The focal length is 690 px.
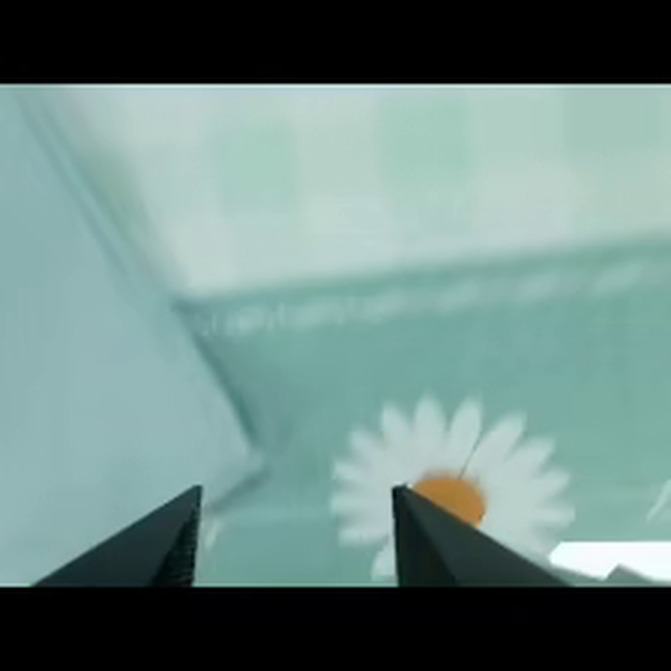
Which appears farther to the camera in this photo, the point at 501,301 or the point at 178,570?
the point at 501,301

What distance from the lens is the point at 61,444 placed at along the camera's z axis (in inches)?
15.90

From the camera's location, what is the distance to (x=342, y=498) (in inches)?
14.61

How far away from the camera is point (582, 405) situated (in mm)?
331

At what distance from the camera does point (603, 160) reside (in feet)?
1.009

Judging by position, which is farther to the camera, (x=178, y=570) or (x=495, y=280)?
(x=495, y=280)

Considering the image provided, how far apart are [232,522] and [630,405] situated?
0.218 m

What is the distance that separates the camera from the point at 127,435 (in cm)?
39.2

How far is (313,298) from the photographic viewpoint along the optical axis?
0.347 m

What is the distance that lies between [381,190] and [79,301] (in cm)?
17.4

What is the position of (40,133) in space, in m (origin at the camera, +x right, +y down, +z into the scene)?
(-0.130, -0.125, 0.357)

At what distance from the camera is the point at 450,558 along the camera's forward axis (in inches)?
5.84

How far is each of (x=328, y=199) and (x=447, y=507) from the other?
172 mm

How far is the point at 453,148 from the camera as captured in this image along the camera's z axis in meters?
0.319

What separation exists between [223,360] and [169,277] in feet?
0.172

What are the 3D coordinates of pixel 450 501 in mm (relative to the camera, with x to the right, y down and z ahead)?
(83, 67, 356)

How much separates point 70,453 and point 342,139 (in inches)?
9.25

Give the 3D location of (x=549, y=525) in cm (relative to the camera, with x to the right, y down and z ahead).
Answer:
(13.1, 7.7, 34.9)

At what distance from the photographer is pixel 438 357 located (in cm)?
34.0

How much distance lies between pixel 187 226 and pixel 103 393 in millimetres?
107

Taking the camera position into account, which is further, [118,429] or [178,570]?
[118,429]
